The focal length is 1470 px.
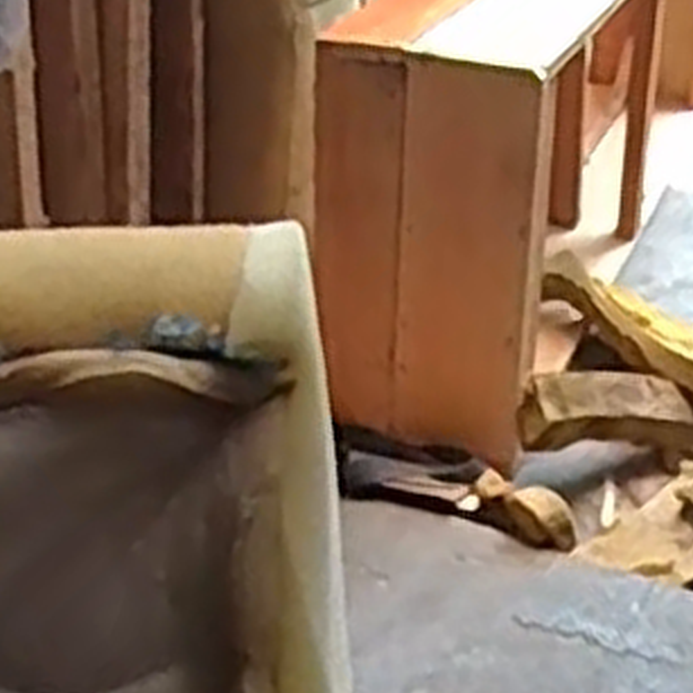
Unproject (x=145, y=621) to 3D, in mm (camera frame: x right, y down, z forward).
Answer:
(-37, 51, 293)

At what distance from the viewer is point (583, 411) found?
1569 millimetres

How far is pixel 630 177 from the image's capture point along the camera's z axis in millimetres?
2066

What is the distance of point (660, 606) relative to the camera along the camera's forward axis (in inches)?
50.09

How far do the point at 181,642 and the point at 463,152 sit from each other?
122.0cm

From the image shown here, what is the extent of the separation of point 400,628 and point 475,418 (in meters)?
0.382

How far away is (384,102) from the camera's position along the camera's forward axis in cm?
150.0

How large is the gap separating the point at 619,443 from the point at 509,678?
494 mm

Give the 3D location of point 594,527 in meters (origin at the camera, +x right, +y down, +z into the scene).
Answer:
(0.258, 0.186, 1.534)

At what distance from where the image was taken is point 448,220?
152.9cm

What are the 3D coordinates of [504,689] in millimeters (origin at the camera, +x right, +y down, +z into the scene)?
(127, 268, 1198)

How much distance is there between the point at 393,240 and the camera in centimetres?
157.4

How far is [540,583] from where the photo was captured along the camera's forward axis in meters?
1.300

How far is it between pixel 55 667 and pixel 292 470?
2.15 inches

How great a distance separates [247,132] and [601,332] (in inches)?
19.59

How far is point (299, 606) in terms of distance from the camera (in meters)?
0.291

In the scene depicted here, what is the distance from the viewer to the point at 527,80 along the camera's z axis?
4.636 ft

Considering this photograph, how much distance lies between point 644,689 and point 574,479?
46.8 centimetres
